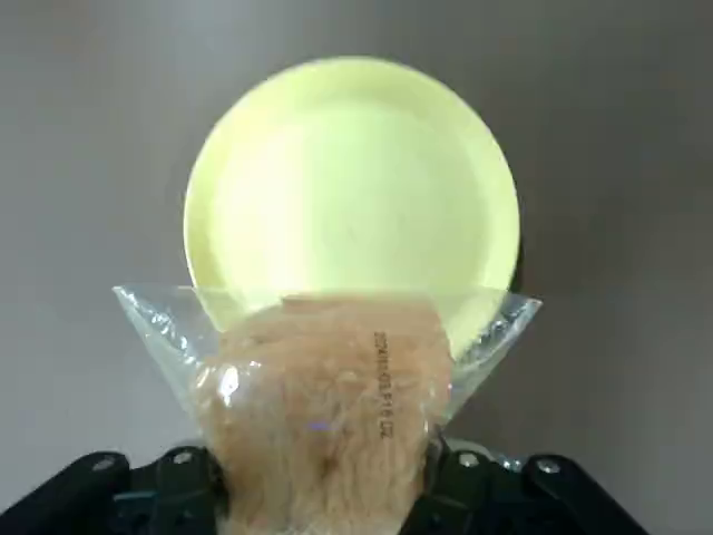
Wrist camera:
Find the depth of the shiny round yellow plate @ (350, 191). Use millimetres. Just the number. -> 253
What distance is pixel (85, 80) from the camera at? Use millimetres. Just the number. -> 261
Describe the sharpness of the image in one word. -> Soft
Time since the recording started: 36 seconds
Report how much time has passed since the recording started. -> 36 seconds have passed since the recording started.
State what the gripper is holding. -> A clear plastic bag of light brown contents
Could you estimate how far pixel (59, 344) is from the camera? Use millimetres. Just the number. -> 266
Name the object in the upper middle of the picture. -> It is a round, pale yellow plate.
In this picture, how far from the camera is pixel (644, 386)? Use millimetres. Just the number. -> 256
